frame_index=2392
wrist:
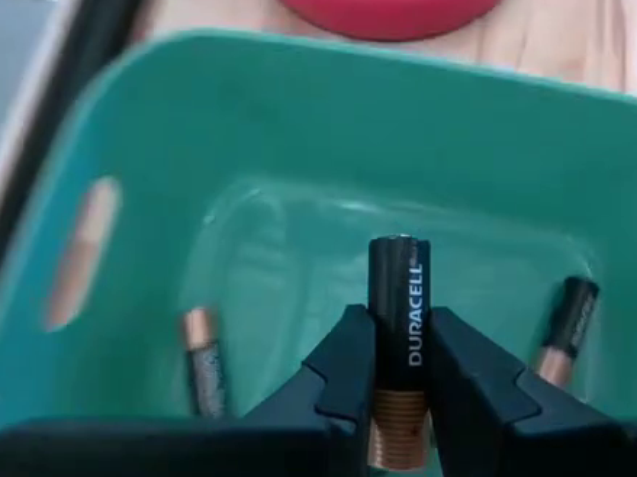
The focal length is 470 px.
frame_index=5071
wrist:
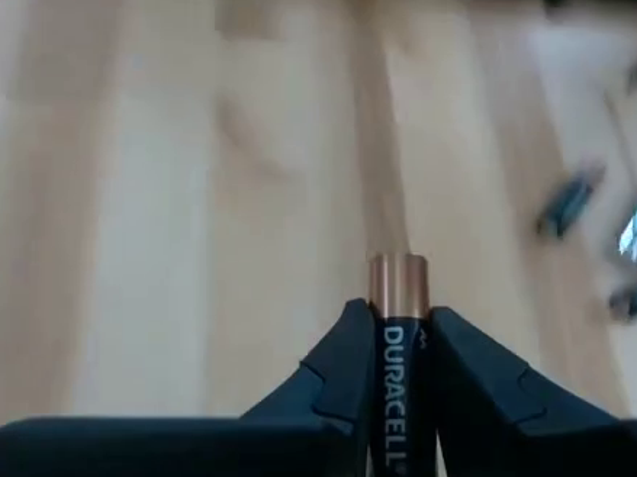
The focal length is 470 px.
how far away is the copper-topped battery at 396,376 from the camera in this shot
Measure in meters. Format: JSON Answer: {"result_m": 0.086}
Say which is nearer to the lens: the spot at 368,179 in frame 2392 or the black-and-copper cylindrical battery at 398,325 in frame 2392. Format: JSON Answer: {"result": "black-and-copper cylindrical battery at 398,325 in frame 2392"}
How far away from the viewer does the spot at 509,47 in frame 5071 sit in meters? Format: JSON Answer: {"result_m": 0.236}
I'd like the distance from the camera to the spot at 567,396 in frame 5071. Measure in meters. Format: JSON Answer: {"result_m": 0.062}
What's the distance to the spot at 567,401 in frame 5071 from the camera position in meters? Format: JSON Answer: {"result_m": 0.061}
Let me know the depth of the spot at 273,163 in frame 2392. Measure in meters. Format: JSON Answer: {"result_m": 0.204}
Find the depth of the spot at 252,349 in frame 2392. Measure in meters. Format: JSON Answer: {"result_m": 0.191}
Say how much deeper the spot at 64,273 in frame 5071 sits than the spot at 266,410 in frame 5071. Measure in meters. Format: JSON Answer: {"result_m": 0.110}
